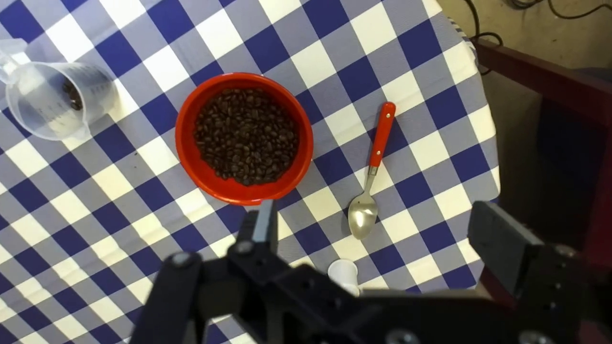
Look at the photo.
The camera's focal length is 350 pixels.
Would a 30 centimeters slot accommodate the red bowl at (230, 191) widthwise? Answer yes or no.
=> Yes
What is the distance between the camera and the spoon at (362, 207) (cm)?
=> 49 centimeters
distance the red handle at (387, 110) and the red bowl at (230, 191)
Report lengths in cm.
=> 23 centimeters
